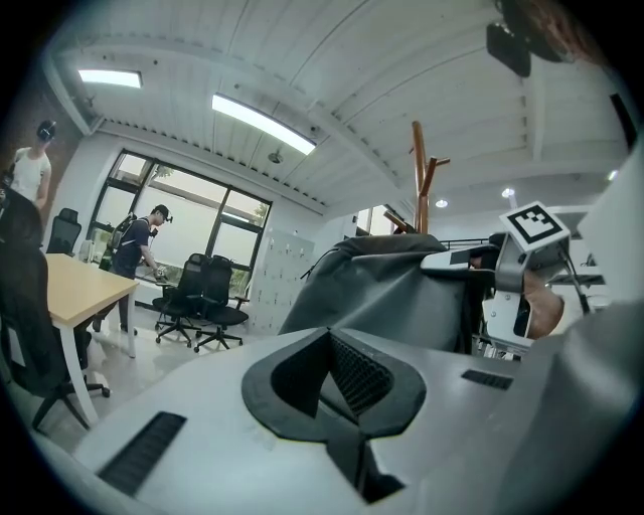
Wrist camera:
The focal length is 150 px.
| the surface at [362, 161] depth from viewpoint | 1.668 metres |
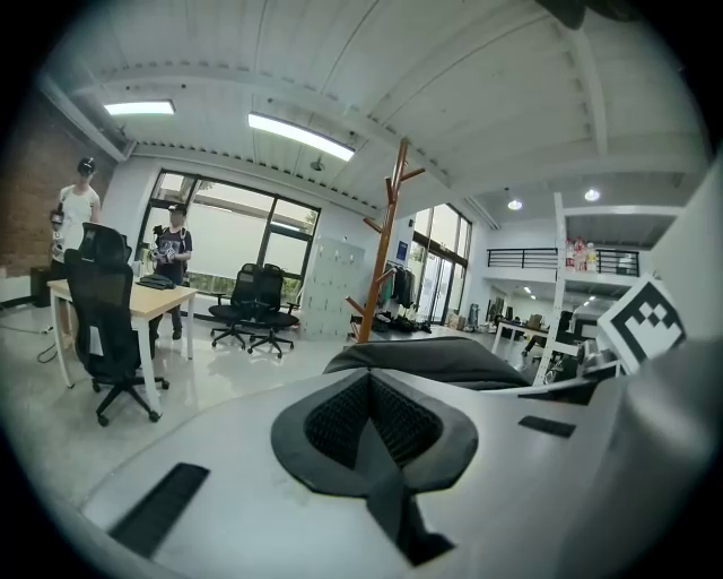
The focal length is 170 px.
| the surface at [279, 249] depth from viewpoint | 3.098 metres |
